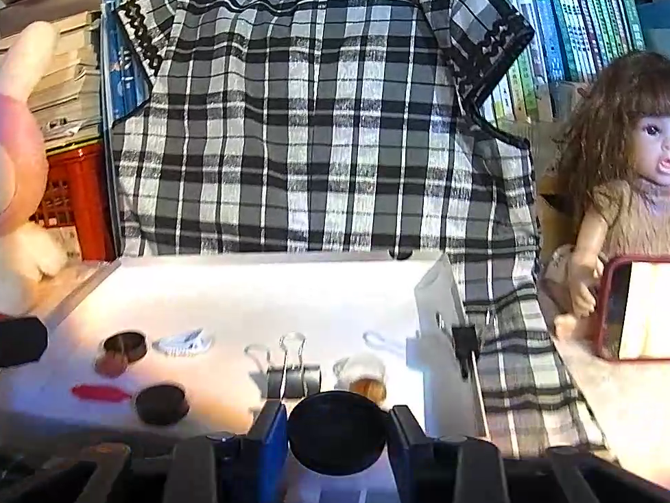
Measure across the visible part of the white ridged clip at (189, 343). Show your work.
True size: about 4.3 cm
Opposite edges: (158, 352), (213, 338)
Size in pixels = sqrt((213 - 158)^2 + (352 - 338)^2) = 57 px
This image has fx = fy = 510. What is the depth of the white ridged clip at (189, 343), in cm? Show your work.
Distance from the camera = focal length * true size / size in pixels = 510 * 4.3 / 57 = 38.5 cm
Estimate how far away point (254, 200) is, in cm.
44.2
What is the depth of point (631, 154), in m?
0.35
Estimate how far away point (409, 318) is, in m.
0.39
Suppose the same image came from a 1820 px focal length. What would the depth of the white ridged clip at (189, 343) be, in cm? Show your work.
Distance from the camera = focal length * true size / size in pixels = 1820 * 4.3 / 57 = 137.3 cm
